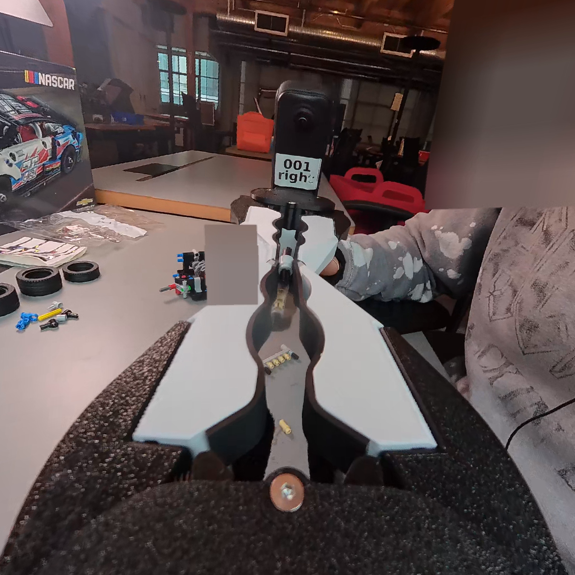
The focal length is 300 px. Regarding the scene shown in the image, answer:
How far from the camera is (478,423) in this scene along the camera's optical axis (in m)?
0.07

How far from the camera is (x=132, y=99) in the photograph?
4.06 meters

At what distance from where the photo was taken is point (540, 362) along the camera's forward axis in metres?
0.22

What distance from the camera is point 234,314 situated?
0.10 metres

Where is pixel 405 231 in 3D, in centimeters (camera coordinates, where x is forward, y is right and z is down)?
(44.0, 16.9, -8.0)

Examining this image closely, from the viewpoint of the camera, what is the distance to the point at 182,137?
171.37 inches

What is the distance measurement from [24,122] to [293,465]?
2.157 feet

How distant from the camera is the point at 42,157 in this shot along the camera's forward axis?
0.55 metres

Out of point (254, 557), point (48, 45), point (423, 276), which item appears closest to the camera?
point (254, 557)

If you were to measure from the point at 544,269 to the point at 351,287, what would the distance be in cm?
19.8

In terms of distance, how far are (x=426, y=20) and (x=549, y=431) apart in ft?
22.87

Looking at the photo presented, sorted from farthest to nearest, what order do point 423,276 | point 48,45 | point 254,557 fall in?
point 48,45, point 423,276, point 254,557

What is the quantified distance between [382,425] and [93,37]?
506.4 cm

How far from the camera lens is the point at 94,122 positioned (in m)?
2.68

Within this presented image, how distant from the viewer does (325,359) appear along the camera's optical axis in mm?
83

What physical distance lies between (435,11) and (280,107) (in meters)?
6.66

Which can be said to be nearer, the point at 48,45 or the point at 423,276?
the point at 423,276

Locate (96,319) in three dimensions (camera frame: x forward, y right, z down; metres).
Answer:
(0.350, -0.222, 0.038)

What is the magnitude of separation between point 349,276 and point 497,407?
0.653ft

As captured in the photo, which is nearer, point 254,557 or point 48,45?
point 254,557

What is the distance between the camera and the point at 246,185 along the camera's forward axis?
3.343ft

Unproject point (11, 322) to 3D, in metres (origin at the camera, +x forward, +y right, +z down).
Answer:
(0.327, -0.298, 0.038)
